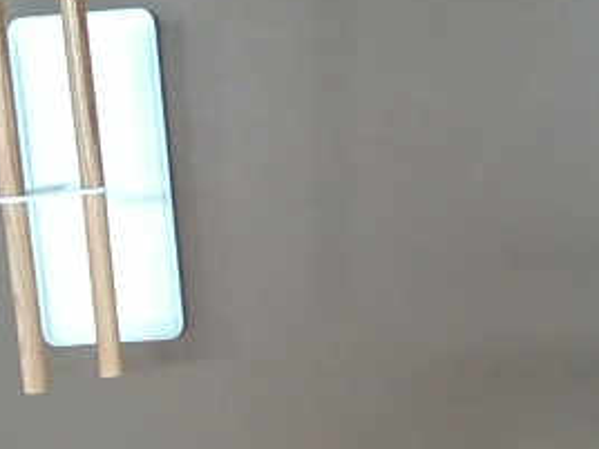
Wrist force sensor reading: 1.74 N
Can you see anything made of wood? Yes, two rods.
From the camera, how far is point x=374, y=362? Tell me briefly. Roughly 652 millimetres from the viewpoint.
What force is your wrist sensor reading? My wrist force sensor reads 1.74 N.
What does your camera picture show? Two wooden rods joined by a thin pale band sit over a white rectangular object with rounded corners, against a plain grey-brown surface.
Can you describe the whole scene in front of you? Most of the view is a bare grey-brown surface. On the left is a bright white rectangular object with rounded corners, and two wooden rods extend over it from the top of the view, with a thin pale band running across them.
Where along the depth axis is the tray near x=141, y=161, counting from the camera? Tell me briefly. The depth is 641 millimetres.
